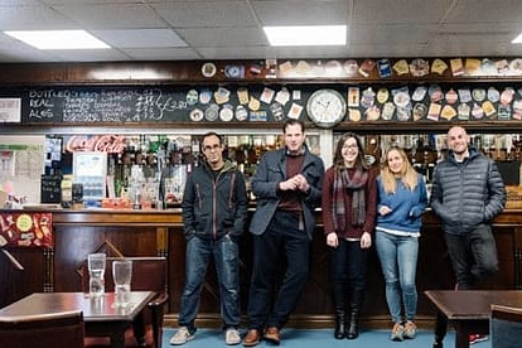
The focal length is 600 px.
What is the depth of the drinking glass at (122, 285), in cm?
265.8
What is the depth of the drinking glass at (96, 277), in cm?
265.6
